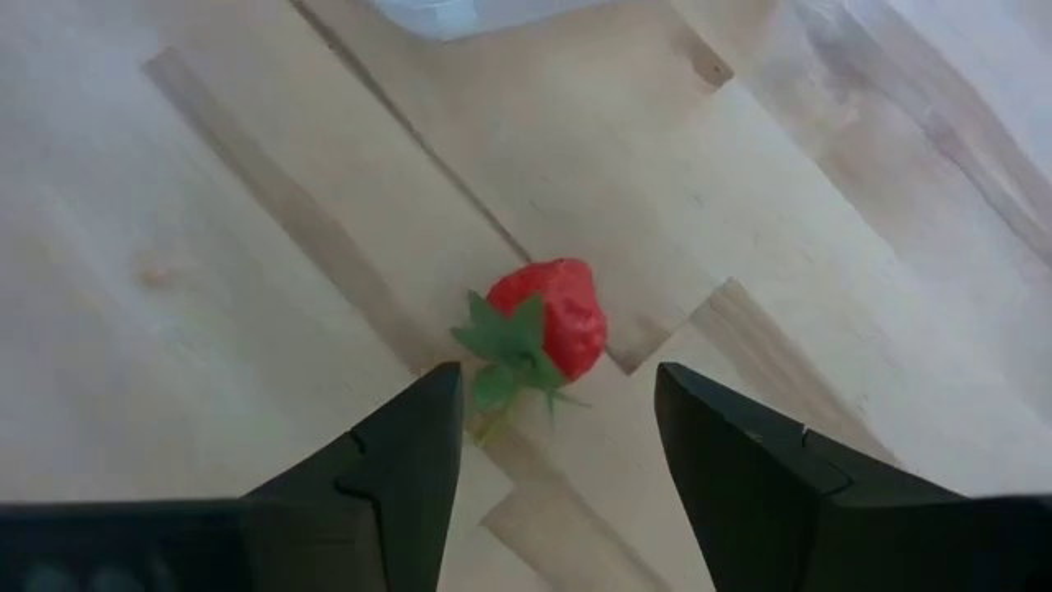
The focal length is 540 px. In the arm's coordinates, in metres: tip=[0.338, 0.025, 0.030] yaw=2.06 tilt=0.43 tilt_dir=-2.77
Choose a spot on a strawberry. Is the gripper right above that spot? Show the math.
Strawberry: pixel (551, 323)
Spot straight below the gripper: (563, 378)
Gap right in the picture ≈ -0.003 m
Gap up in the picture ≈ 0.013 m
Picture right, in the arm's axes = (cos(yaw), sin(yaw)) = (cos(2.06), sin(2.06)) = (-0.470, 0.883)
Picture up, in the arm's axes = (-sin(yaw), cos(yaw)) = (-0.883, -0.470)
Move = gap right × picture right + gap up × picture up = -0.003 × (-0.470, 0.883) + 0.013 × (-0.883, -0.470) = (-0.010, -0.009) m
Target = tip + move = (0.338, 0.025) + (-0.010, -0.009) = (0.328, 0.016) m
Distance to move = √((-0.010)² + (-0.009)²) = 0.013 m
Lined up (within 0.02 m)? 0.013 < 0.02, so yes
